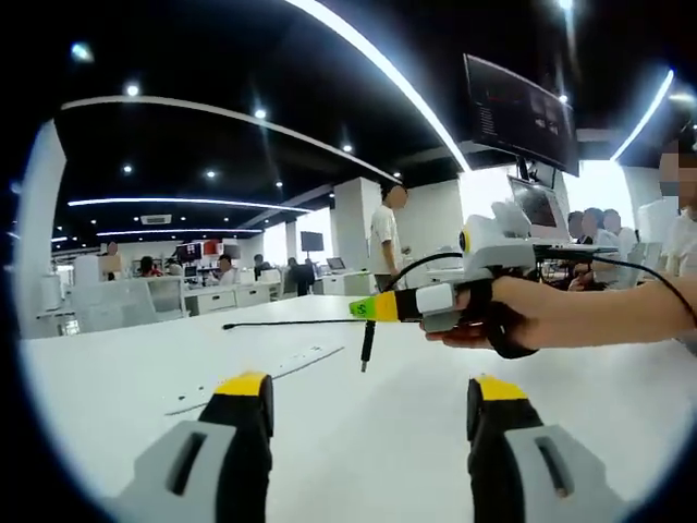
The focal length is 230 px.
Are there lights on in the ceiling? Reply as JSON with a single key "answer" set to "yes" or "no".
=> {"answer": "yes"}
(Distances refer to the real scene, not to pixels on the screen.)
So how far is pixel <481, 166> from pixel <186, 340>? Use a full sentence.
=> Between pixel <481, 166> and pixel <186, 340>, the distance is 5.147 m.
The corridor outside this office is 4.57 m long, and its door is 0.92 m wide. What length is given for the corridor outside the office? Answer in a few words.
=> 4.57 m
What is the Euclidean distance between the spot located at <516, 108> and the white desk located at <359, 435>? Use a full sentence.
=> The vector from the spot located at <516, 108> to the white desk located at <359, 435> has a length of 0.947 m.
What distance is there between pixel <283, 219> and pixel <315, 202>? Use a full sentence.
=> A straight line from pixel <283, 219> to pixel <315, 202> would be 1.064 m long.
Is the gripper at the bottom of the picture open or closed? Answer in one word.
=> Open
What's the range from the camera to the white desk located at <359, 435>? Use a full sentence.
=> The camera is separated from the white desk located at <359, 435> by 0.154 m.
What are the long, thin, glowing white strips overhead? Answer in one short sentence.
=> They are strip lights on the ceiling.
